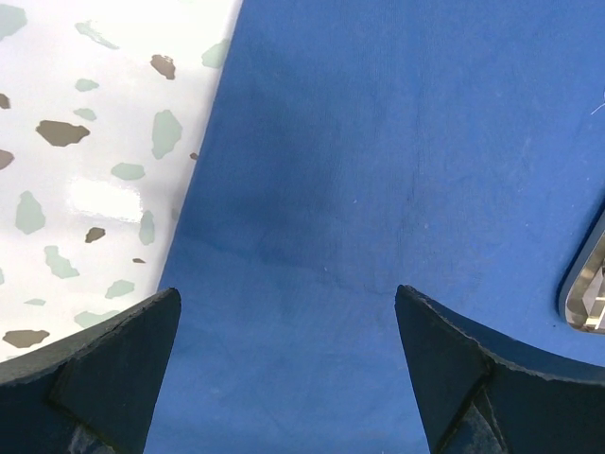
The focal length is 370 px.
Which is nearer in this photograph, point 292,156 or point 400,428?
point 292,156

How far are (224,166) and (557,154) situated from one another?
19.1cm

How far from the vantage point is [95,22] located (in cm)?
14.4

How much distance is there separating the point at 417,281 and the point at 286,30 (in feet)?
0.507

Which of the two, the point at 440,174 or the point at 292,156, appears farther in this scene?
the point at 440,174

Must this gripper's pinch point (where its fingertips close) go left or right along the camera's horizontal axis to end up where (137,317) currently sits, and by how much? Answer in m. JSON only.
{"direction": "left", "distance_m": 0.043}

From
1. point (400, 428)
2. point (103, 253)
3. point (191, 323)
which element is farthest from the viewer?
point (400, 428)

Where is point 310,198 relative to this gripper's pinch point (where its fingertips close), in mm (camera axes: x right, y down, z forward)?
(9, -41, 41)

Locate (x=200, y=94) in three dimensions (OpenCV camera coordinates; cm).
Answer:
(-4.8, -6.0, 16.2)

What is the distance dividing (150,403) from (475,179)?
0.191 meters

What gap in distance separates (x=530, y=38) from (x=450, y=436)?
0.626 feet

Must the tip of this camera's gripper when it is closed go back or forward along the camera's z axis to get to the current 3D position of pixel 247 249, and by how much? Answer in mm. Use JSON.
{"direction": "forward", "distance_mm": 43}

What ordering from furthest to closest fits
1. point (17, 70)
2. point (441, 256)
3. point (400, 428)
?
point (400, 428) → point (441, 256) → point (17, 70)

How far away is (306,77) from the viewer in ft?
0.549

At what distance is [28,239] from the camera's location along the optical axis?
16.8 cm

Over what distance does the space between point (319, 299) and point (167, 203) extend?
0.098 metres

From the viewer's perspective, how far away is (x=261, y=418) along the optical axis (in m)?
0.239

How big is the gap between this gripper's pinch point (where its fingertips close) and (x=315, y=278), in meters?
0.060

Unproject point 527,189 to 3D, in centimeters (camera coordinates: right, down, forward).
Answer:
(13.1, -2.4, 21.8)

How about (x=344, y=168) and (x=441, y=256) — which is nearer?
(x=344, y=168)

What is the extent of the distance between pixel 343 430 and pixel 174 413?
0.118m

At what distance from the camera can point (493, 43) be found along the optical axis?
0.182 m

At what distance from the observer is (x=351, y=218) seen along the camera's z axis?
19.8cm

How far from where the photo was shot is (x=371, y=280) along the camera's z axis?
8.51 inches

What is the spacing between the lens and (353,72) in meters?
0.171

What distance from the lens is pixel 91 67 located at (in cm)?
14.9

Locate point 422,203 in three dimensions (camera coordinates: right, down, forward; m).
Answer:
(0.063, -0.015, 0.205)
